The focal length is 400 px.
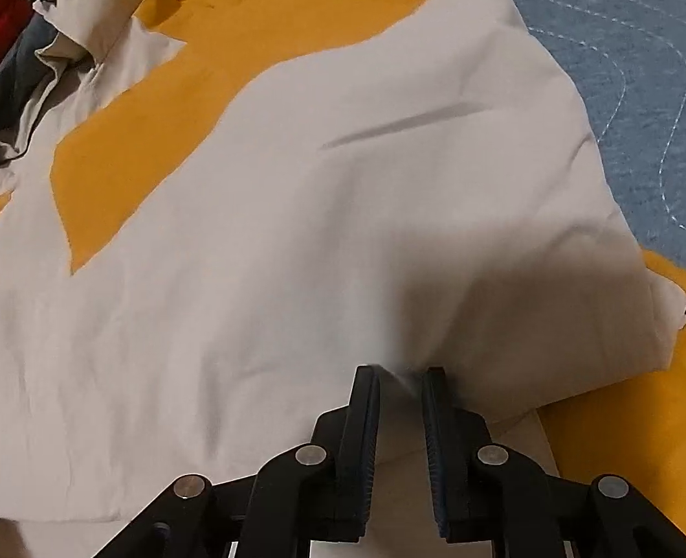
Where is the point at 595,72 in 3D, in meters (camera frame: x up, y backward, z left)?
(0.096, -0.138, -0.113)

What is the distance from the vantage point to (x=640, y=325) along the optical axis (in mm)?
97

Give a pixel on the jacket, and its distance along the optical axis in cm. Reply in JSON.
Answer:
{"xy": [265, 221], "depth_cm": 11.6}

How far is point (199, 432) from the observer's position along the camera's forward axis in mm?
120

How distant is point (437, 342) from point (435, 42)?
0.097 meters

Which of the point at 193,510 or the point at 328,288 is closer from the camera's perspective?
the point at 193,510

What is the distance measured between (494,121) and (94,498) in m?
0.210

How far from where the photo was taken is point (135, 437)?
12.7 cm

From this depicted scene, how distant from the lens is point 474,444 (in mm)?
81

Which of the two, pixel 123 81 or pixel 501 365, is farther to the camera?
pixel 123 81

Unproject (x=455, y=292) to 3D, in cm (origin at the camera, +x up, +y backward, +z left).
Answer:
(-0.4, -10.7, -3.1)

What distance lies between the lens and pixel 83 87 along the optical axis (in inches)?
7.59

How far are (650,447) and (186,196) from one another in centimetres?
18.1

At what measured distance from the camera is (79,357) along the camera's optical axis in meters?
0.139

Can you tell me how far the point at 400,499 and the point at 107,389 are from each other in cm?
11.6

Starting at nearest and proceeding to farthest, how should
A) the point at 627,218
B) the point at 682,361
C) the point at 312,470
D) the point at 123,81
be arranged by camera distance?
the point at 312,470
the point at 682,361
the point at 627,218
the point at 123,81

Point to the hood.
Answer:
[70, 14]

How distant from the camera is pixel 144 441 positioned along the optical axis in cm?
12.5

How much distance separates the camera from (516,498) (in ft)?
0.199
